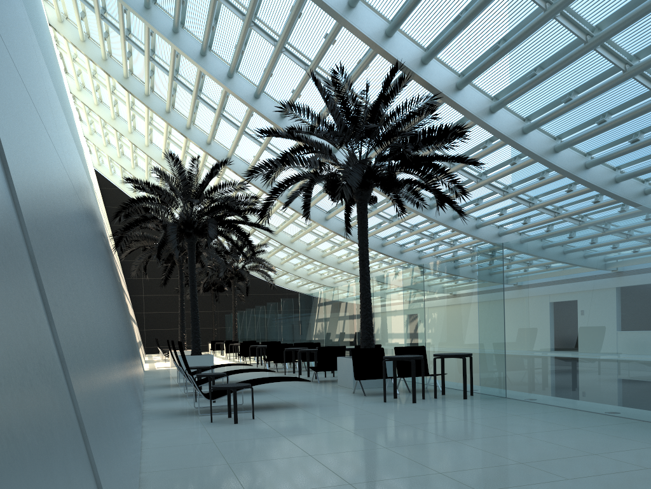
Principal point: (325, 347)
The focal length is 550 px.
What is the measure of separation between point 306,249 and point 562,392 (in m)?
23.2

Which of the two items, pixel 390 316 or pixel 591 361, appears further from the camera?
pixel 390 316

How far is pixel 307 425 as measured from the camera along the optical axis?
7.39 metres

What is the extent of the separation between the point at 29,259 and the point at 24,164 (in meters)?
0.87

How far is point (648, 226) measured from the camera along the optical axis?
670 cm

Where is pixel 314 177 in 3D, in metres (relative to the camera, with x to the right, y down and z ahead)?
(-0.22, -3.40, 11.10)

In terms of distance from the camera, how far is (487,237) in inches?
773

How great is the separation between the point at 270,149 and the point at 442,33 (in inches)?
392

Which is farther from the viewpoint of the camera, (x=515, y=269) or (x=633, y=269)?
(x=515, y=269)

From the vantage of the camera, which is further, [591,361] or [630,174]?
[630,174]

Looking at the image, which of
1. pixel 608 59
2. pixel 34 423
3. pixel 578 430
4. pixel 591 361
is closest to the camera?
pixel 34 423

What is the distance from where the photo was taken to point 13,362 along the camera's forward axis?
1.68 metres

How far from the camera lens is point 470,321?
10.5 metres

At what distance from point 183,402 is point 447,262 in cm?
586

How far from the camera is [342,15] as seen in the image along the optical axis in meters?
11.5

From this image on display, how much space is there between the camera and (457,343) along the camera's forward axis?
35.9 ft

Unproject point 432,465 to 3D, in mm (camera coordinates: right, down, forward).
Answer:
(969, 1060, 5013)

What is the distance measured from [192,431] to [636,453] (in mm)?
5042

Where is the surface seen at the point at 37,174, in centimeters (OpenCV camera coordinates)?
(-182, -109, 351)

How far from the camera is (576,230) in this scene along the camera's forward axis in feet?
25.6

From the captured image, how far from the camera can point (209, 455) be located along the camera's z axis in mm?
5702

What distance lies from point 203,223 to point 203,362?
425 centimetres

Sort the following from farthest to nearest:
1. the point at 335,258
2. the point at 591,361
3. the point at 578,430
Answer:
the point at 335,258
the point at 591,361
the point at 578,430
